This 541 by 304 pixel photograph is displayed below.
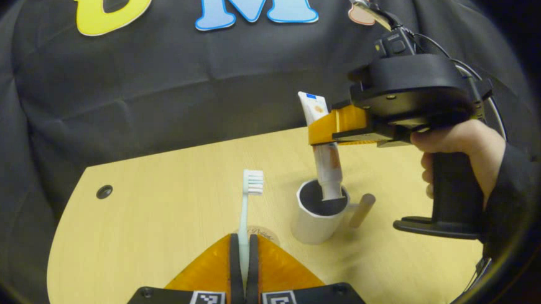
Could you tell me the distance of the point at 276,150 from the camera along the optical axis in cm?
57.2

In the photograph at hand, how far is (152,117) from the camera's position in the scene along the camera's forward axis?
1.758 ft

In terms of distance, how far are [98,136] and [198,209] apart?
0.48 metres

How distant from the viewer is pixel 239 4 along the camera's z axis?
42.3 cm

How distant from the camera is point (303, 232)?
0.30 meters

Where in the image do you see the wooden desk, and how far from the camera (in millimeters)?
[155, 222], 343 millimeters

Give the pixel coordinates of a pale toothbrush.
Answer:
[244,216]

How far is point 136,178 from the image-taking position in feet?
1.50

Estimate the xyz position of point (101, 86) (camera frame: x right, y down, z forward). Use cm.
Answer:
(-50.3, -23.1, 39.7)

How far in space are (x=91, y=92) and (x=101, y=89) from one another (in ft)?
0.14

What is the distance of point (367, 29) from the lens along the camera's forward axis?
0.54m

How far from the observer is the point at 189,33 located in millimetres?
432

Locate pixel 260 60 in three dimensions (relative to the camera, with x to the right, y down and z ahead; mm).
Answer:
(-24, -323, 553)

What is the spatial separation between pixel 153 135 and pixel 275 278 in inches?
25.43

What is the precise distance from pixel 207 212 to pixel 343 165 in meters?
0.36

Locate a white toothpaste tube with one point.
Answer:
(325, 156)

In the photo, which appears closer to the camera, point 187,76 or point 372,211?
point 372,211

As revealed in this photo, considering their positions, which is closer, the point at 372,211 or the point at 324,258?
the point at 324,258

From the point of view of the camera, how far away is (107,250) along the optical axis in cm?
25.3

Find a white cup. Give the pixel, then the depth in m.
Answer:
[315, 222], 0.258 m

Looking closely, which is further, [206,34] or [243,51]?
[243,51]
